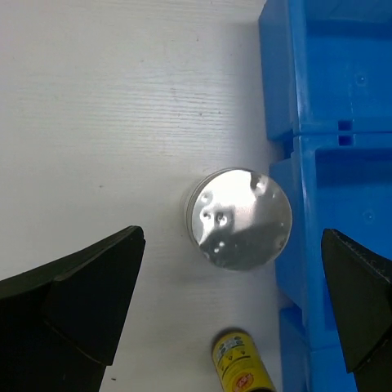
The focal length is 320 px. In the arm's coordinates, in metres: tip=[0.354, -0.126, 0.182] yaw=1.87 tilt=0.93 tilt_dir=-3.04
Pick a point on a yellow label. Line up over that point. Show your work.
Yellow label: at (241, 370)
Spot straight below the gripper: (221, 230)
Offset right in the image ≈ 0.030 m
Offset up in the image ≈ -0.118 m
Image right, in the arm's axes = (cos(yaw), sin(yaw)) = (cos(1.87), sin(1.87)) = (-0.295, 0.956)
Image up, in the arm's axes = (-sin(yaw), cos(yaw)) = (-0.956, -0.295)
Move = offset right × image right + offset up × image up = 0.030 × (-0.295, 0.956) + (-0.118) × (-0.956, -0.295) = (0.104, 0.063) m
Target = tip + move = (0.354, -0.126) + (0.104, 0.063) = (0.458, -0.063) m
Distance to move = √(0.104² + 0.063²) = 0.122 m
Lined up already (within 0.02 m)? 0.122 ≥ 0.02, so no
